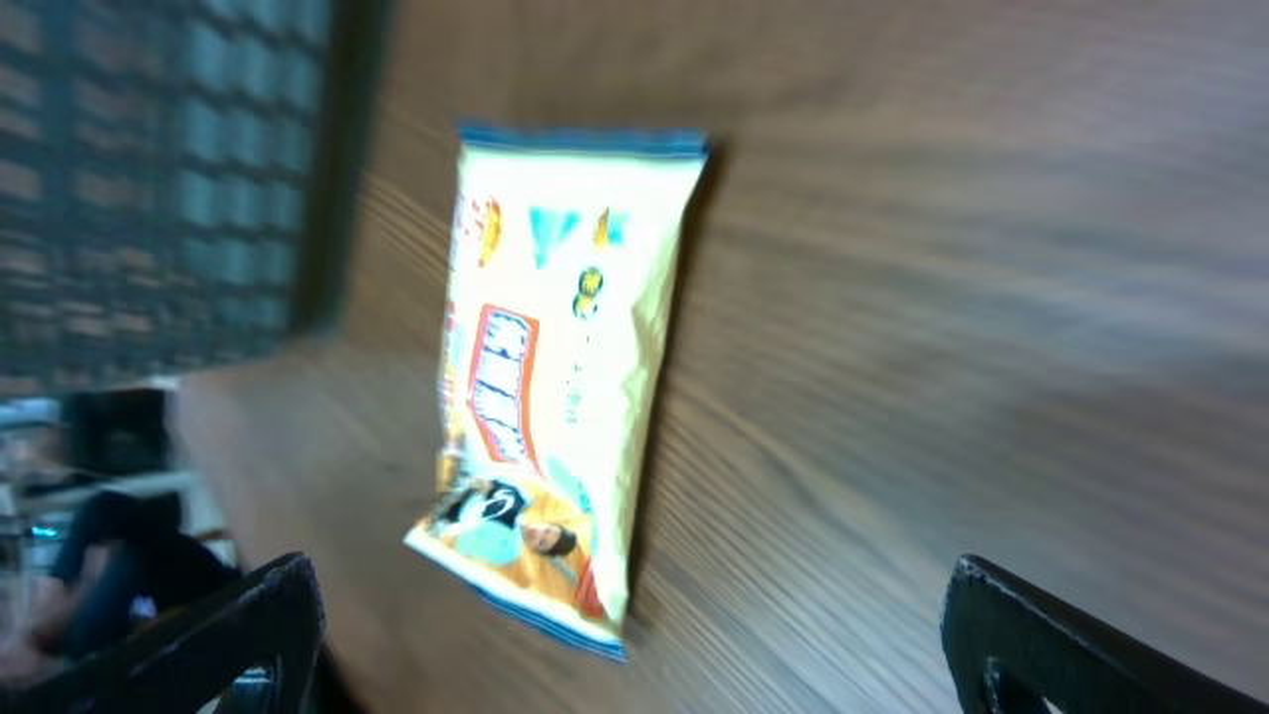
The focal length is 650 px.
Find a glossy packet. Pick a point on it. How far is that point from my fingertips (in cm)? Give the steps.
Where the fingertips would meet: pixel (627, 590), depth ≈ 9.5 cm
Glossy packet: pixel (570, 195), depth ≈ 24.8 cm
Forward = object depth − fingertip depth = 24.8 − 9.5 = 15.3 cm
Right of the fingertips ≈ -2.2 cm
Down from the fingertips ≈ -9.6 cm
Total distance = √(forward² + right² + down²) = √(15.3² + (-2.2)² + (-9.6)²) = 18.2 cm
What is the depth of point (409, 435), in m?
0.398
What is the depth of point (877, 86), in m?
0.202
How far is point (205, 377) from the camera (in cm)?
66.2
